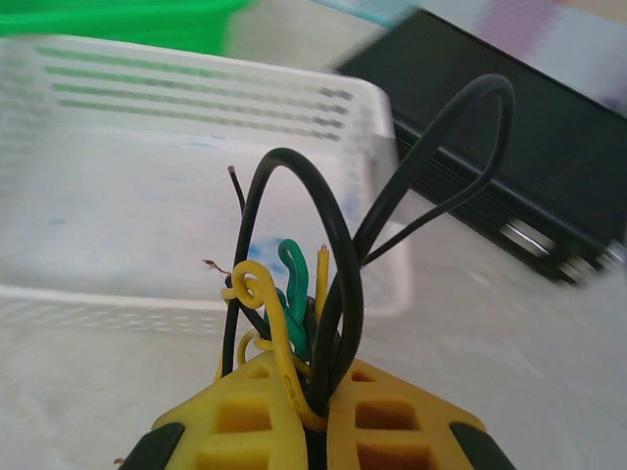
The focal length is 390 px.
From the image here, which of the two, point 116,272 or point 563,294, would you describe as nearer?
point 116,272

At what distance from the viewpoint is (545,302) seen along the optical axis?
339 millimetres

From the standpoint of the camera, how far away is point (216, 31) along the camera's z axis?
1.169 feet

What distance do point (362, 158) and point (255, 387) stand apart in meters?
0.267

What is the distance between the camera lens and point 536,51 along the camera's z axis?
1.786ft

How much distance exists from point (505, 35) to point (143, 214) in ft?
1.782

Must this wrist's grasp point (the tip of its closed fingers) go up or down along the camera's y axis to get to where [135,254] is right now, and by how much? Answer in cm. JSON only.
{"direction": "up", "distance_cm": 2.1}

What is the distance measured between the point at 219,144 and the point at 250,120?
0.038 m

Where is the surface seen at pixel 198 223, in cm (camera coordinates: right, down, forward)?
(-9.1, -1.0, 31.7)

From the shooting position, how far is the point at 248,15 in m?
0.490

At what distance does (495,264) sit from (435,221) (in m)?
0.066

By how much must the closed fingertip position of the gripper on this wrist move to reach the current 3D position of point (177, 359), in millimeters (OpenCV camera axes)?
(-91, 49, 169)

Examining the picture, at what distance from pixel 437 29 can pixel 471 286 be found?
287 mm

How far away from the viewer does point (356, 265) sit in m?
0.064

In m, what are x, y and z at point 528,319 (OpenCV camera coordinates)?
(0.188, 0.071, 0.327)

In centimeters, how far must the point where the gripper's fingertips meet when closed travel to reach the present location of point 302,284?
2.5

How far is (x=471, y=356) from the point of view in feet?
0.986

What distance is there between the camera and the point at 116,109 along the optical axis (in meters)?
0.342

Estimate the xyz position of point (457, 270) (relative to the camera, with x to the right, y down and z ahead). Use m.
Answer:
(0.131, 0.030, 0.340)

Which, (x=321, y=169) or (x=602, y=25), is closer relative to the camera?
(x=321, y=169)

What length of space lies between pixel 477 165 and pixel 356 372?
0.946 ft

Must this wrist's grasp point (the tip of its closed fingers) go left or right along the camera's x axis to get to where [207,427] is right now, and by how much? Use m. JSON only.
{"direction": "left", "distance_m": 0.018}

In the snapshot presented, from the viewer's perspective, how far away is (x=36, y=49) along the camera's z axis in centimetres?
29.2

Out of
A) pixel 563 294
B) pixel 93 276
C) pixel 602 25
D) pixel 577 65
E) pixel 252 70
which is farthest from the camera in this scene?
pixel 577 65

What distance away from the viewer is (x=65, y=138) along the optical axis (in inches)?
13.31

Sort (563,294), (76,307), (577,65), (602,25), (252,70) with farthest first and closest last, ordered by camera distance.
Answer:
(577,65) → (602,25) → (563,294) → (252,70) → (76,307)

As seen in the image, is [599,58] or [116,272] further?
[599,58]
